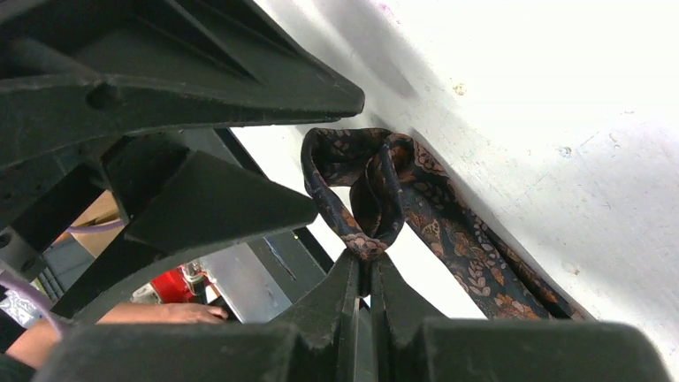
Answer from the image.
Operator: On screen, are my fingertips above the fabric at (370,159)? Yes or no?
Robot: No.
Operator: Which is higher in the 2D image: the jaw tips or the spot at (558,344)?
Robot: The jaw tips.
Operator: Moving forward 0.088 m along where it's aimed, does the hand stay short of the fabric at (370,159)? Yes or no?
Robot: No.
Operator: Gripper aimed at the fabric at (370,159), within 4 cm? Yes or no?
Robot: Yes.
